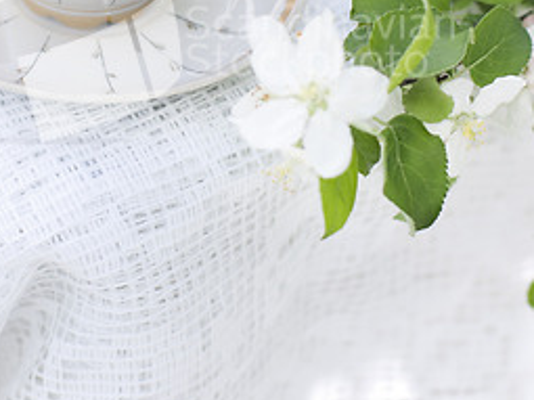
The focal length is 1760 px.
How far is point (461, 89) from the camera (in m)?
0.561
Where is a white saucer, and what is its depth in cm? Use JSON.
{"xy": [105, 53], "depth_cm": 59.0}
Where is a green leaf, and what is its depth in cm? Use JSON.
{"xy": [415, 170], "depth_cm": 54.7}
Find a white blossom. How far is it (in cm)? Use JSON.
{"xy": [308, 95], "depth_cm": 52.4}
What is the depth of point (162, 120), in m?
0.583
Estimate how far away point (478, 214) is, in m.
0.658
